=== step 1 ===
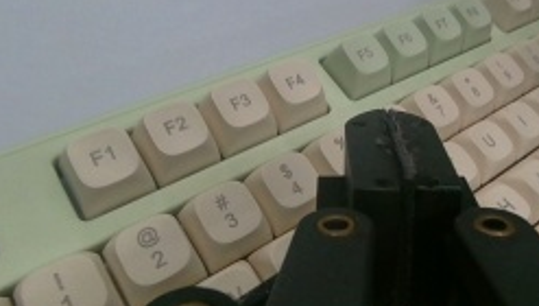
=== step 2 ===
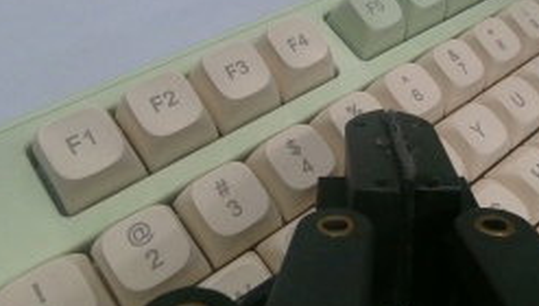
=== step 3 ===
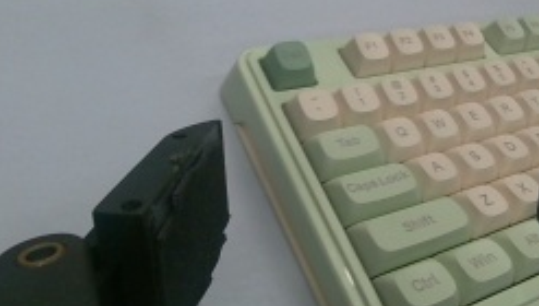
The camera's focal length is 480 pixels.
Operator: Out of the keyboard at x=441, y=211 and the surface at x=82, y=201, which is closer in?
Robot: keyboard at x=441, y=211
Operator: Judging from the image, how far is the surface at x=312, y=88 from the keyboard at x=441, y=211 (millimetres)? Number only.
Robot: 73
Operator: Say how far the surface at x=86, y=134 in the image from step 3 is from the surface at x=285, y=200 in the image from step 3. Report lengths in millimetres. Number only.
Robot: 89
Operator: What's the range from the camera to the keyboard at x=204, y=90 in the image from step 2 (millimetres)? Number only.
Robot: 115
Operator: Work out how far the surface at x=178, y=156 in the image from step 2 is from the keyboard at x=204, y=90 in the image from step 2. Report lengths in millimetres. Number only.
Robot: 17
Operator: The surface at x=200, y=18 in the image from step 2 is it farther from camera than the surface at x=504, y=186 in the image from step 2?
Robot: yes
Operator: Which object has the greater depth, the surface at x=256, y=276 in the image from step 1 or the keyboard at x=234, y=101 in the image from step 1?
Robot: keyboard at x=234, y=101 in the image from step 1
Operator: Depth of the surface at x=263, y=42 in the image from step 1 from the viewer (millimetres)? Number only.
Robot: 210
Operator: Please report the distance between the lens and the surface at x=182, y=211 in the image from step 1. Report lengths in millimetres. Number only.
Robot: 120
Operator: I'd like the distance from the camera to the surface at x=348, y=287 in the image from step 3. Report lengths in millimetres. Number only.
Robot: 144
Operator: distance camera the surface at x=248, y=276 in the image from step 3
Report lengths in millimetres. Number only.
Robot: 168
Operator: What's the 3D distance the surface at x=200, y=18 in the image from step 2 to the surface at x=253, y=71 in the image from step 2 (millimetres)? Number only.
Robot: 73
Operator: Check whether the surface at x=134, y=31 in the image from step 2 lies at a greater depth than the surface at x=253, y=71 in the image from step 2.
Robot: yes
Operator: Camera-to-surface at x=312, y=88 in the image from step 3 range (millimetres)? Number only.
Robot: 195
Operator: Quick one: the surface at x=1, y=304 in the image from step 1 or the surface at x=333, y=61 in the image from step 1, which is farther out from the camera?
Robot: surface at x=333, y=61 in the image from step 1
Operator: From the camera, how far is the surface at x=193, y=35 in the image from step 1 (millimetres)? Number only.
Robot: 207
